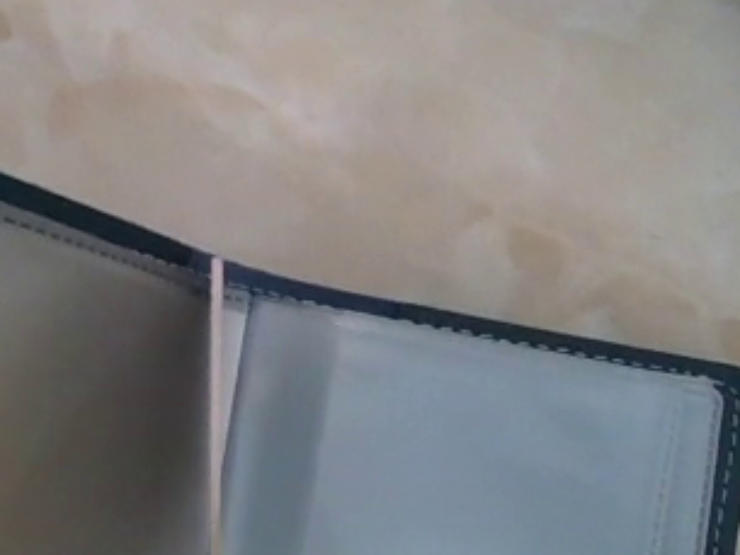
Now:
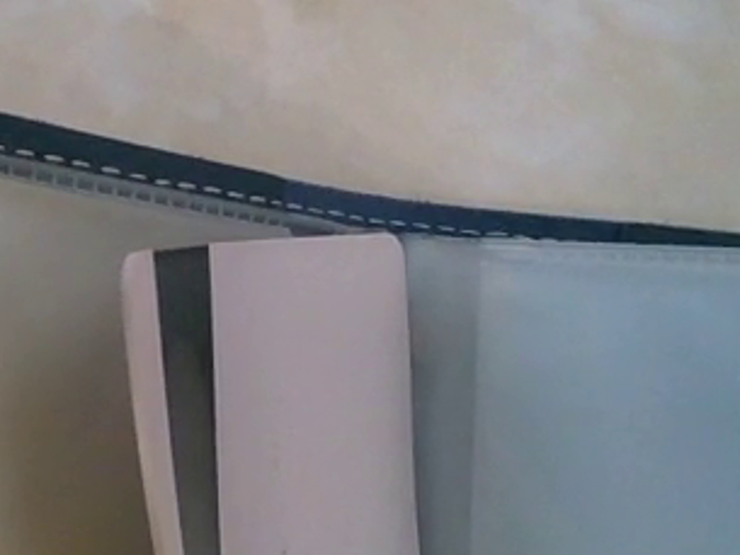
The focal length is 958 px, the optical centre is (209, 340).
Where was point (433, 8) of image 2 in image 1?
[157, 126]
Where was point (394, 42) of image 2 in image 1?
[127, 151]
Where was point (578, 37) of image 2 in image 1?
[268, 149]
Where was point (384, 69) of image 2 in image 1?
[119, 171]
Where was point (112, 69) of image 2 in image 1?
out of view
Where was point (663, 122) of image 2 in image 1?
[332, 214]
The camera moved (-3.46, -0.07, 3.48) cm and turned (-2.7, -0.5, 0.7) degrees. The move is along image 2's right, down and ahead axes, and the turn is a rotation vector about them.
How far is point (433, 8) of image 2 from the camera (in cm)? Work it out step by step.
Match in image 1: (157, 126)
Lens distortion: small
Corrected for the turn = (157, 126) rotated by (2.7, 0.5, -0.7) degrees = (162, 79)
Disparity in x = 162 - 433 = -271 px
Pixels from centre = 162 - 209 = -47 px
Depth = (focal length · move right - pixels from centre · move ahead) / disparity = (958 · (-3.46) - (-47) · 3.48) / (-271) = (-3314.68 - (-163.56)) / (-271) = -3151.12 / (-271) = 11.6 cm
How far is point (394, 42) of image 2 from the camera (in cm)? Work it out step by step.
Match in image 1: (127, 151)
Lens distortion: small
Corrected for the turn = (127, 151) rotated by (2.7, 0.5, -0.7) degrees = (132, 105)
Disparity in x = 132 - 394 = -262 px
Pixels from centre = 132 - 209 = -77 px
Depth = (focal length · move right - pixels from centre · move ahead) / disparity = (958 · (-3.46) - (-77) · 3.48) / (-262) = (-3314.68 - (-267.96)) / (-262) = -3046.72 / (-262) = 11.6 cm
